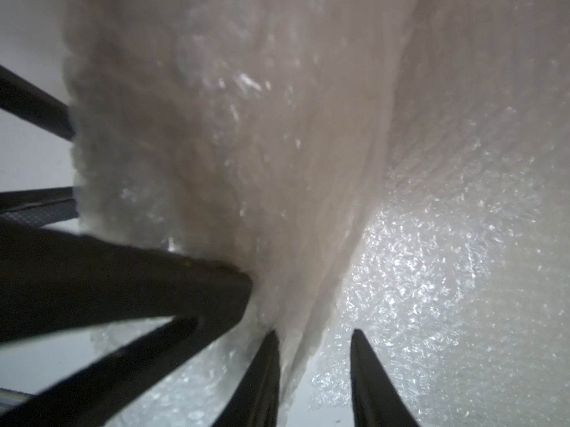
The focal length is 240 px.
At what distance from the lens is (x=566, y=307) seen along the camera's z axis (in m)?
0.144

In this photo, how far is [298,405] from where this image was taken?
0.682ft

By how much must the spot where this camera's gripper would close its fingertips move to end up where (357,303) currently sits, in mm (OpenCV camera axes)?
(41, 9, 69)

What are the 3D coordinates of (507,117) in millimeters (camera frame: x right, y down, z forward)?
(116, -47, 112)

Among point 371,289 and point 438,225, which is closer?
point 438,225

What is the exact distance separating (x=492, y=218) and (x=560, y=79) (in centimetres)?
7.1

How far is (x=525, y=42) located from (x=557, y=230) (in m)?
0.103

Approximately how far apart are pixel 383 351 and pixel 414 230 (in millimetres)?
95

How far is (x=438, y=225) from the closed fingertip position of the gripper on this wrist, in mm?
102

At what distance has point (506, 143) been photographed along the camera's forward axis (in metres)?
0.116

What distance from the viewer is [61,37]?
131mm

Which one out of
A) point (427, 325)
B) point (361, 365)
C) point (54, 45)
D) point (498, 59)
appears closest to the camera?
point (361, 365)

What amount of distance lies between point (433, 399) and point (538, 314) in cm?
10.2

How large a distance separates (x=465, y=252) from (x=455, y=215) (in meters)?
0.025

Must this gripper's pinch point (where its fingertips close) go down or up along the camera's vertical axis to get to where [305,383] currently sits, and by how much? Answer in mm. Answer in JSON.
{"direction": "down", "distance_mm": 80}

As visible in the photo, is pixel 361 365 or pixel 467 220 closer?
pixel 361 365

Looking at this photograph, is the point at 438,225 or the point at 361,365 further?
the point at 438,225

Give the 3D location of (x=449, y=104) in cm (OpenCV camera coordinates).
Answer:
(8.5, -5.3, 11.4)

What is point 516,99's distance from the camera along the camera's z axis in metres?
0.109

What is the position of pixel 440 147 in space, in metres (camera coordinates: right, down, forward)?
(0.085, -0.033, 0.122)

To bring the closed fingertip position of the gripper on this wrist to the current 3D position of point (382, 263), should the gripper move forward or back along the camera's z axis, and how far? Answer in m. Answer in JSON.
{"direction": "forward", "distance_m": 0.056}

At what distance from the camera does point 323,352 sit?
0.183m

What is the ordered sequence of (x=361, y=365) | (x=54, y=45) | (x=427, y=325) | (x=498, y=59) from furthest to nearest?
(x=427, y=325) → (x=54, y=45) → (x=498, y=59) → (x=361, y=365)

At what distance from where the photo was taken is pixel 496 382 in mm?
174

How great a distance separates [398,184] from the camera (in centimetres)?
13.2

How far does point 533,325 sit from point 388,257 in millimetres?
119

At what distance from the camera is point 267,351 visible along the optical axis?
8.3 centimetres
